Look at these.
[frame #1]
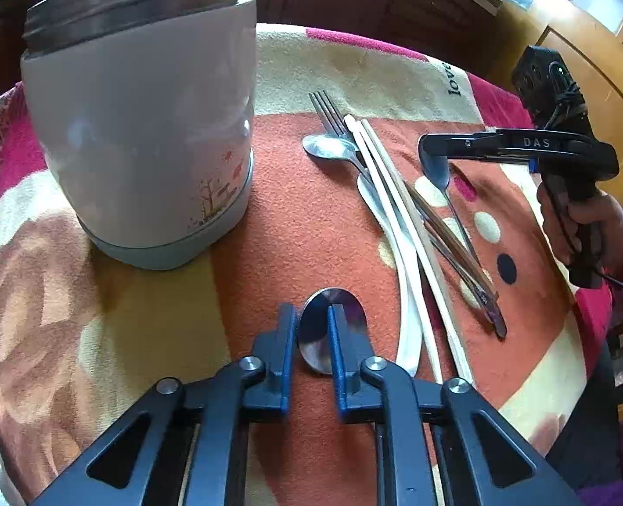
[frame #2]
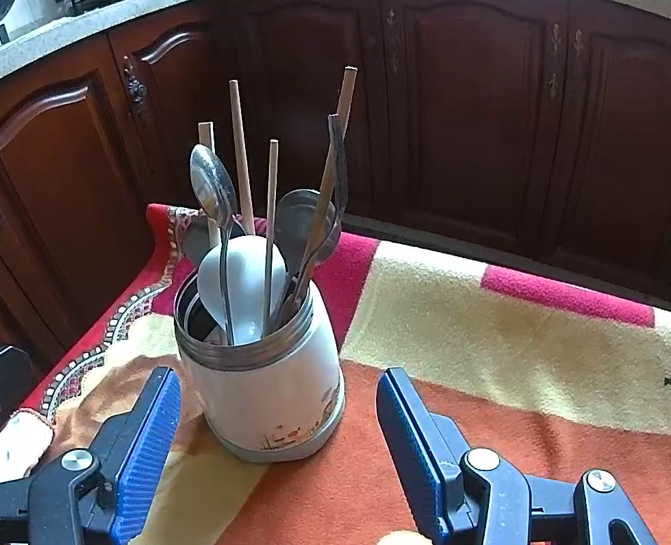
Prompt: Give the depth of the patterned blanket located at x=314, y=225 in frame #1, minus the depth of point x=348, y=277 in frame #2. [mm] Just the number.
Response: -208

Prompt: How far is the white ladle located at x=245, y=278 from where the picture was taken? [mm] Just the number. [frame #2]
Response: 236

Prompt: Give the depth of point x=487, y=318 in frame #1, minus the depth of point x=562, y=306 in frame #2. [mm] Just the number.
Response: -147

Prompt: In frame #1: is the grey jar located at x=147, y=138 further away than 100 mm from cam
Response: No

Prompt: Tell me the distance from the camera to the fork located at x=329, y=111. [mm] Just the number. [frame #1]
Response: 205

